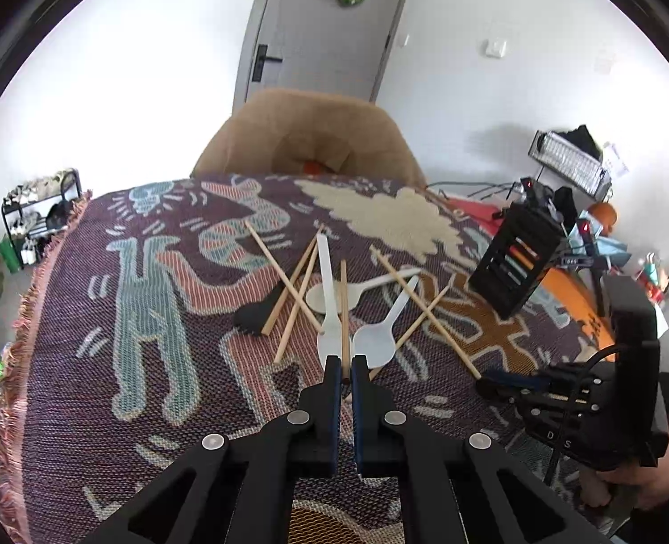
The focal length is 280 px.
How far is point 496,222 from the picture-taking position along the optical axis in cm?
56.8

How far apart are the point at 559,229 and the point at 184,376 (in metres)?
0.389

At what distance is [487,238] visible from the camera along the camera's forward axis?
0.445 m

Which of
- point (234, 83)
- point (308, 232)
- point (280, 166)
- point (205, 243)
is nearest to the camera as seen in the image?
point (205, 243)

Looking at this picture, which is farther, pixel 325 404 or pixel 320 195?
pixel 320 195

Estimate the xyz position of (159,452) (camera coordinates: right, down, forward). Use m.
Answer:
(-0.108, 0.105, 0.113)

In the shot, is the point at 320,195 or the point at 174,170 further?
the point at 174,170

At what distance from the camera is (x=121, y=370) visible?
145mm

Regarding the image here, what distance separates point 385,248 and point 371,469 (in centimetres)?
29.3

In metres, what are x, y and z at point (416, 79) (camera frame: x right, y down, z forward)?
(0.426, -1.048, 1.171)

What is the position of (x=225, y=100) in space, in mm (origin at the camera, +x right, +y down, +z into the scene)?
(-607, -963, 1226)

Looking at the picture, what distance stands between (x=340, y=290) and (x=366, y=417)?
0.554 ft

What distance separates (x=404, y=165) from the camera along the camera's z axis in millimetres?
634

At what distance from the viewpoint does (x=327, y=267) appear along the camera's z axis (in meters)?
0.265

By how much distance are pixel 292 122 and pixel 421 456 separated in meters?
0.687

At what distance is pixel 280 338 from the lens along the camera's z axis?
199 mm

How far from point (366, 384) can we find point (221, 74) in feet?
5.372

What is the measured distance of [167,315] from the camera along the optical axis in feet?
0.637

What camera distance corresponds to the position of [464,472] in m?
0.054

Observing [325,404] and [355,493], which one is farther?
[355,493]

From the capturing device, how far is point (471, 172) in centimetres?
99.3

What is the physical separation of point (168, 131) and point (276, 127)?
3.618 feet

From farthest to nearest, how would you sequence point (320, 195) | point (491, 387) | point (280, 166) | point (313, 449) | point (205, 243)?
1. point (280, 166)
2. point (320, 195)
3. point (205, 243)
4. point (491, 387)
5. point (313, 449)
